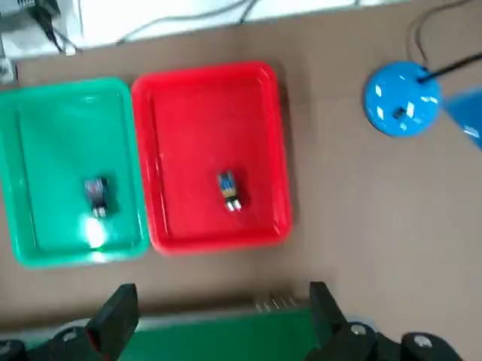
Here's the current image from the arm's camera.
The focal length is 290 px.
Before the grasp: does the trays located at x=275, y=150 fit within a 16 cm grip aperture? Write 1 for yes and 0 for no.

0

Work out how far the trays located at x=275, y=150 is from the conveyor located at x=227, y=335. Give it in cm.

33.8

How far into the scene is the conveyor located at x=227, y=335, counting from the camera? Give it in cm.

50.6

